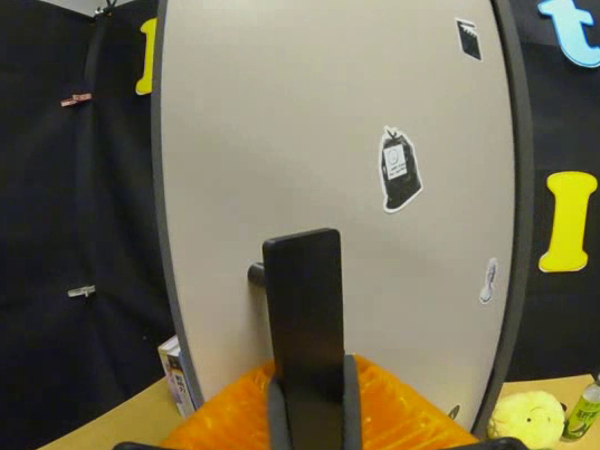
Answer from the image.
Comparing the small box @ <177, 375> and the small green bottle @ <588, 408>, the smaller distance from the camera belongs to the small green bottle.
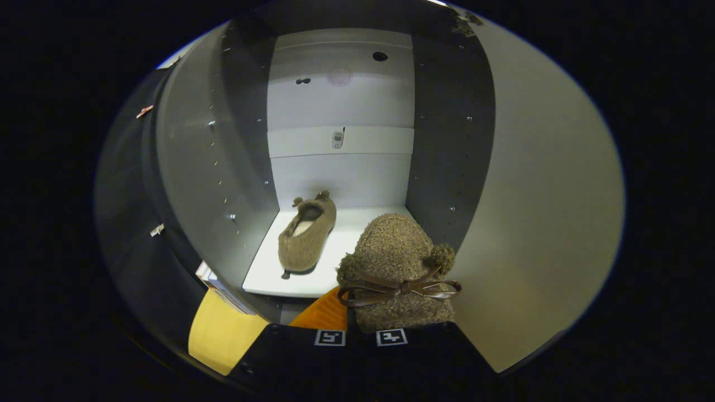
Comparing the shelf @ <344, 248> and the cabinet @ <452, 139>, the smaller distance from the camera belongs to the cabinet.
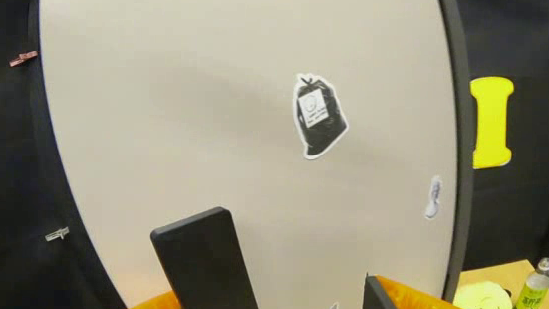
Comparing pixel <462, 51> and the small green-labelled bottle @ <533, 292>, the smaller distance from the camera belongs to pixel <462, 51>.
